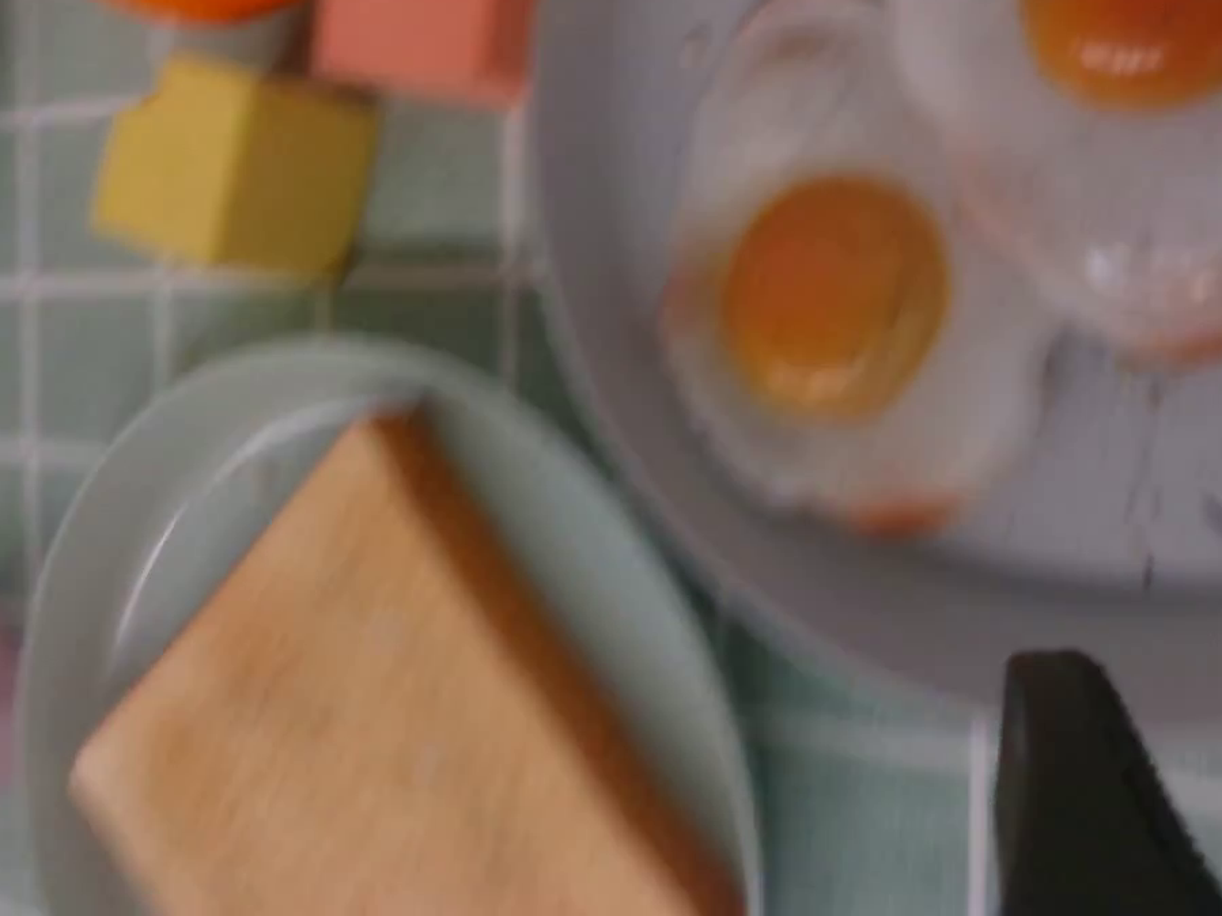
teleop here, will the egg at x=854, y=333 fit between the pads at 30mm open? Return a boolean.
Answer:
False
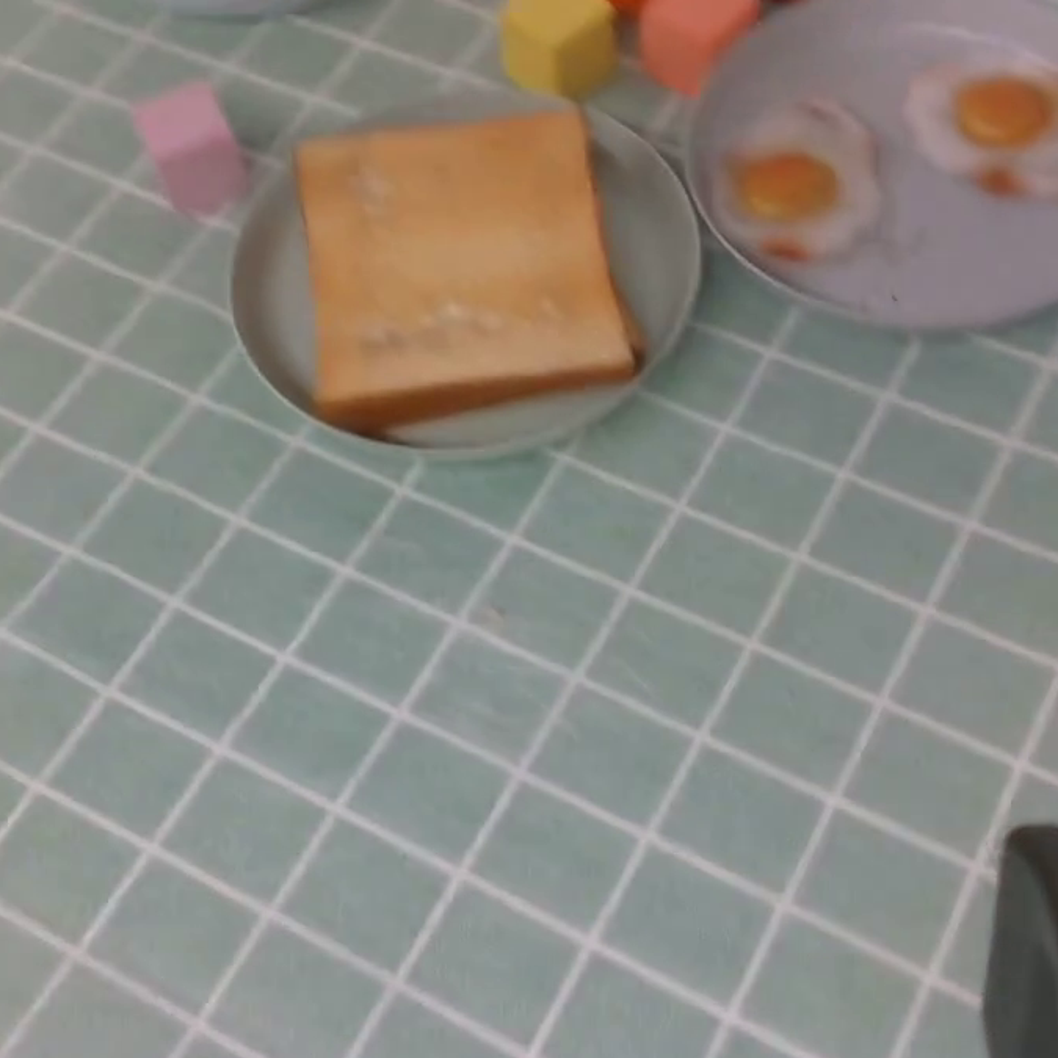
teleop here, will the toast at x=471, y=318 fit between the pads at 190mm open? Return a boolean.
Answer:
True
